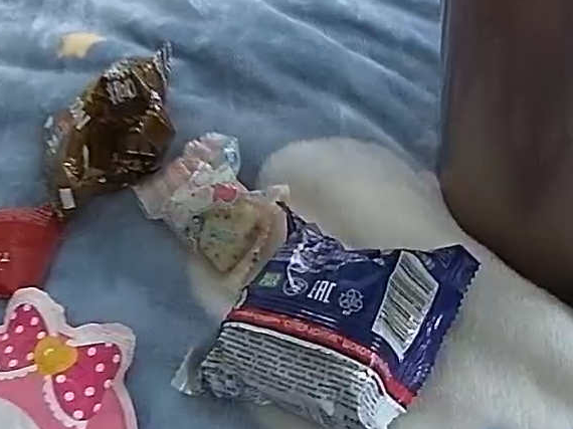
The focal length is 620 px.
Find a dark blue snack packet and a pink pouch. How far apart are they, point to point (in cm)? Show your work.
Dark blue snack packet: pixel (338, 333), depth ≈ 17.6 cm
Pink pouch: pixel (36, 388), depth ≈ 21.9 cm
Offset in the image plane ≈ 10.5 cm
Depth offset = 21.9 − 17.6 = 4.3 cm
Distance = √(offset in the image plane² + depth offset²) = √(10.5² + 4.3²) = 11.3 cm
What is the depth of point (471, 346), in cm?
19.4
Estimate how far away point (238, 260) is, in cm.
23.8
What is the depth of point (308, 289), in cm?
18.5
